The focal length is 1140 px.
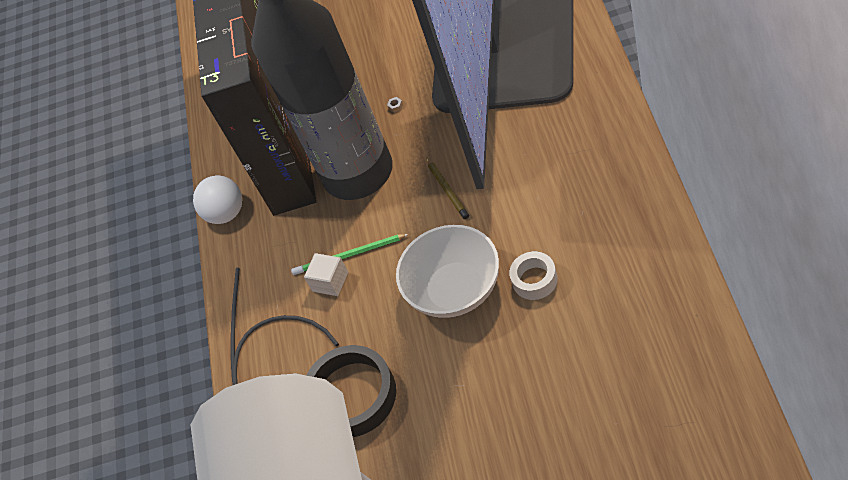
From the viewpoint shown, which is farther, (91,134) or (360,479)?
(91,134)

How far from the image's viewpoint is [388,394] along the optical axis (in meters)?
1.149

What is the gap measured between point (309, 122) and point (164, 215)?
4.360 ft

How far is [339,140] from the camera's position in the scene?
124.5 centimetres

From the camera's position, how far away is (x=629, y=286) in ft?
3.861

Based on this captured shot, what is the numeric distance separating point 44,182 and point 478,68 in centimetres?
169.4

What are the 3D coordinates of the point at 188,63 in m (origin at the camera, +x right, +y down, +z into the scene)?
(-0.315, -0.236, 1.532)

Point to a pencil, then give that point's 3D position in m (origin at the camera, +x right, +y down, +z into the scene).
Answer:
(356, 251), at (-0.075, 0.013, 1.279)

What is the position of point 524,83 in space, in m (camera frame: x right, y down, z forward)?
(0.119, -0.185, 1.354)

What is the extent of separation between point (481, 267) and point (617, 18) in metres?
1.398

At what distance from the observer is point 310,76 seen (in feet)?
3.816

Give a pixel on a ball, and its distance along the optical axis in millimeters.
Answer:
(217, 199), 1315 millimeters

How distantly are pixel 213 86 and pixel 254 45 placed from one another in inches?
2.42

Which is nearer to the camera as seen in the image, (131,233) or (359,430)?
(359,430)

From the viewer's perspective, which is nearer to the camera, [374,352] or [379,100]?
[374,352]

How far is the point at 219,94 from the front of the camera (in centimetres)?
117.7

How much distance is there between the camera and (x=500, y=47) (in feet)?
4.582

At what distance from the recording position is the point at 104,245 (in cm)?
246.5

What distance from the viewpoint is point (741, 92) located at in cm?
148.2
